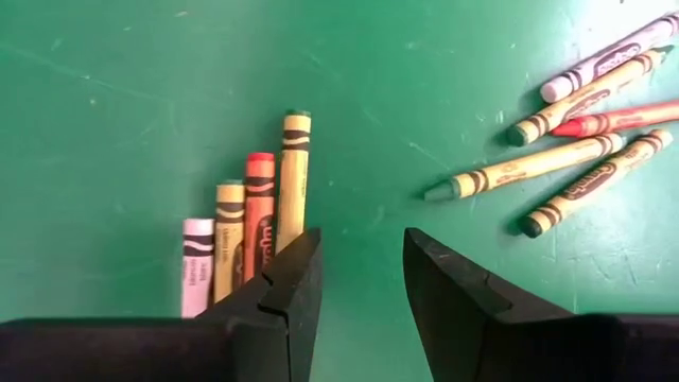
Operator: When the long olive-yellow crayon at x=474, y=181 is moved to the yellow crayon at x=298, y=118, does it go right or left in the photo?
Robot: Left.
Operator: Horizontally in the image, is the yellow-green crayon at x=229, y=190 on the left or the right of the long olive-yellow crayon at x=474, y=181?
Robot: Left.
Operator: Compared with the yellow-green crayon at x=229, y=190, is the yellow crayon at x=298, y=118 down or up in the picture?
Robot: Up.
